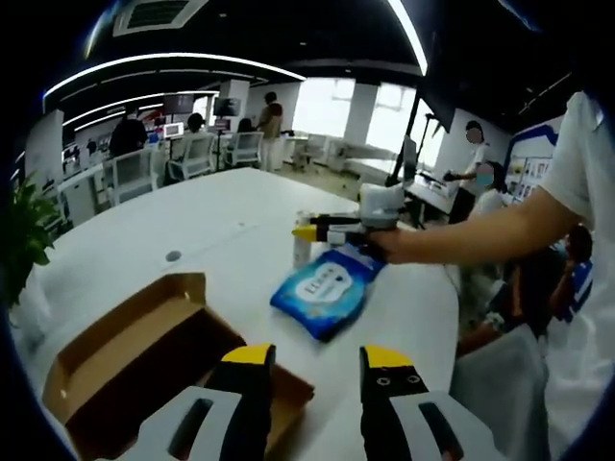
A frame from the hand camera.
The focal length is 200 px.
Tell me: the white table at pixel (221, 240) or the blue soft pack at pixel (322, 288), which is nearer the camera?
Answer:
The blue soft pack.
What's the depth of pixel (207, 315) in this frame?
Answer:
207 mm.
How much distance lies between the white table at pixel (221, 240) and the blue soft pack at pixel (322, 288), point to point?
Answer:
296 mm.
How far away does pixel (395, 115) sit from the point where this was shot?
Answer:
3522 mm.
Which one is more in the foreground, pixel (341, 254) or pixel (378, 109)?
Answer:
Pixel (341, 254).
How far from the camera would you say pixel (364, 309) is?
Answer:
367 mm.
How far is pixel (381, 166) from me, looking through this camera?
Answer:
2239 mm.
